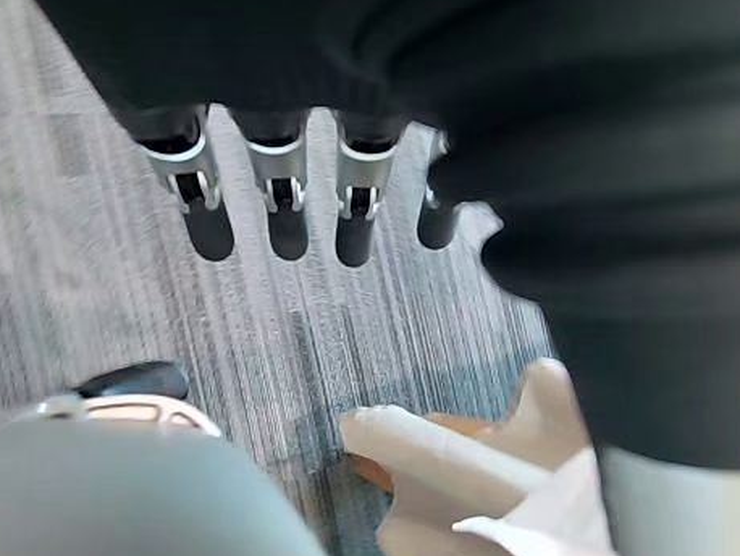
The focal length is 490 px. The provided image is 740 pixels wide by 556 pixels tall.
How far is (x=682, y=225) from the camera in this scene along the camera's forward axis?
59 mm

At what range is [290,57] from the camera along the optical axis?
79mm

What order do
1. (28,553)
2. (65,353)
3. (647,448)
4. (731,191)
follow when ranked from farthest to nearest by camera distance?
1. (65,353)
2. (28,553)
3. (647,448)
4. (731,191)

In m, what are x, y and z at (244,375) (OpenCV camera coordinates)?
(-0.162, 0.126, 0.611)

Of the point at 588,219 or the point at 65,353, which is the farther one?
the point at 65,353

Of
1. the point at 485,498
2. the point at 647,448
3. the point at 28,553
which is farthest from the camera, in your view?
the point at 485,498

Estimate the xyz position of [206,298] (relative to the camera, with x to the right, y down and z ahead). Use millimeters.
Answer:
(-208, 26, 605)

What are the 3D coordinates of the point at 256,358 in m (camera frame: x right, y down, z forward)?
(-0.149, 0.104, 0.620)

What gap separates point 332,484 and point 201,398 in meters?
0.211

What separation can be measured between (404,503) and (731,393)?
18.28 inches

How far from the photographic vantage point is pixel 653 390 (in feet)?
0.229

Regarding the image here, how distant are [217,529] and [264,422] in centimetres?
52.4

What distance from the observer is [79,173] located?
56.5 cm

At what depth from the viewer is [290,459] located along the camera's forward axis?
62.2 cm

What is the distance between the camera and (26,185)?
1.801ft

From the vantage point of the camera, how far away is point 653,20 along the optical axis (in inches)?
1.99

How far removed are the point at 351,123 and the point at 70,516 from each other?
124 millimetres

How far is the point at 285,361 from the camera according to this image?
0.634m

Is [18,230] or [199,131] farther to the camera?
[18,230]

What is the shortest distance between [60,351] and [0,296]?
89mm

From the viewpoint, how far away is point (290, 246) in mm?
190

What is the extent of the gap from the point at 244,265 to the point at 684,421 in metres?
0.595

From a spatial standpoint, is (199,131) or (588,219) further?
(199,131)
